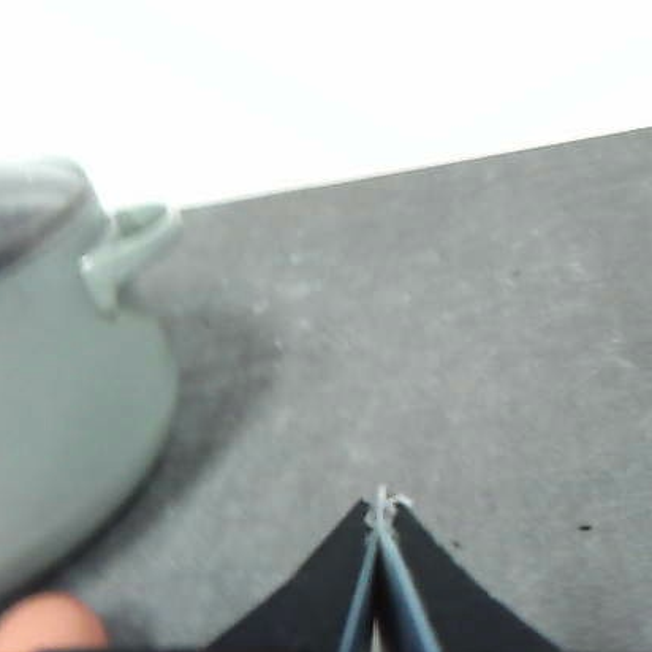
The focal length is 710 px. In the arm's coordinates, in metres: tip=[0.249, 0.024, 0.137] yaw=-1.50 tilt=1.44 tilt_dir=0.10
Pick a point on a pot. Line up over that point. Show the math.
Pot: at (11, 398)
Where the gripper would land: below the picture
Offset right in the picture ≈ -0.149 m
Offset up in the picture ≈ 0.131 m
Picture right, in the arm's axes = (cos(yaw), sin(yaw)) = (cos(-1.50), sin(-1.50)) = (0.071, -0.997)
Picture up, in the arm's axes = (-sin(yaw), cos(yaw)) = (0.997, 0.071)
Move = offset right × picture right + offset up × picture up = -0.149 × (0.071, -0.997) + 0.131 × (0.997, 0.071) = (0.120, 0.158) m
Goal = tip + move = (0.249, 0.024) + (0.120, 0.158) = (0.369, 0.182) m
Length of the move = √(0.120² + 0.158²) = 0.198 m
Lined up already (within 0.02 m)? 0.198 ≥ 0.02, so no
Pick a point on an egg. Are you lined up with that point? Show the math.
Egg: at (43, 629)
Where the gripper would land: below the picture
Offset right in the picture ≈ -0.135 m
Offset up in the picture ≈ 0.070 m
Picture right, in the arm's axes = (cos(yaw), sin(yaw)) = (cos(-1.50), sin(-1.50)) = (0.071, -0.997)
Picture up, in the arm's axes = (-sin(yaw), cos(yaw)) = (0.997, 0.071)
Move = offset right × picture right + offset up × picture up = -0.135 × (0.071, -0.997) + 0.070 × (0.997, 0.071) = (0.060, 0.140) m
Goal = tip + move = (0.249, 0.024) + (0.060, 0.140) = (0.309, 0.164) m
Length of the move = √(0.060² + 0.140²) = 0.152 m
Lined up (within 0.02 m)? 0.152 ≥ 0.02, so no
